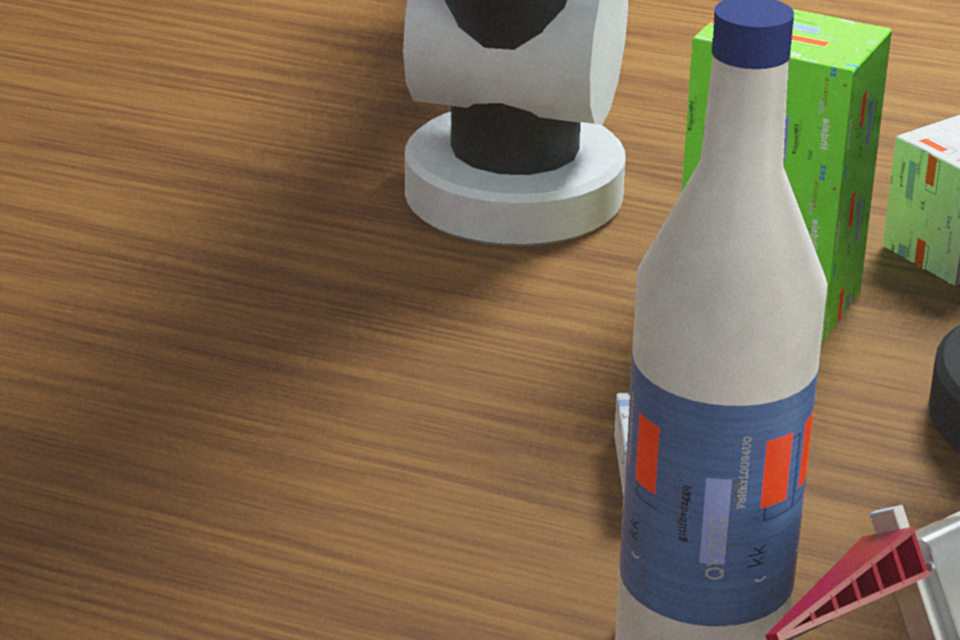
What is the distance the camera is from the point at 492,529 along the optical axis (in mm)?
1040

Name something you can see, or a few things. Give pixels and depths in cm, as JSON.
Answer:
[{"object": "bottle", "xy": [723, 366], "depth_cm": 85.0}]

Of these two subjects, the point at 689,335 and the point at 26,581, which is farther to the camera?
the point at 26,581

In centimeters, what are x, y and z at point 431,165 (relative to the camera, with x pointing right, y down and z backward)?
(-2.9, -9.2, -129.8)

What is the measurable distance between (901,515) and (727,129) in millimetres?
172

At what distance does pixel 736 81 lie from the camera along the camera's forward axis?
81.6cm

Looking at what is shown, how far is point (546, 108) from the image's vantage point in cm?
125.9

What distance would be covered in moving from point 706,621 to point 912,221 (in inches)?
16.80

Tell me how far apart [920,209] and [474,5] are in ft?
0.934

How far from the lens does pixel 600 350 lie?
1.185 m

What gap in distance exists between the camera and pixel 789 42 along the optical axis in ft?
2.670

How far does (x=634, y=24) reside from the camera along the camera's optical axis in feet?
5.188

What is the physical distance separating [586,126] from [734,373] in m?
0.518

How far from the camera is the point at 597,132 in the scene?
1341 mm

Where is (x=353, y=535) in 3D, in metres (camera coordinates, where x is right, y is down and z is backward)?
(-0.060, 0.102, -1.034)

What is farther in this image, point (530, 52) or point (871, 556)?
point (530, 52)

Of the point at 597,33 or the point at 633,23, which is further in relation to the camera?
the point at 633,23

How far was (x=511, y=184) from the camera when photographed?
4.193 ft
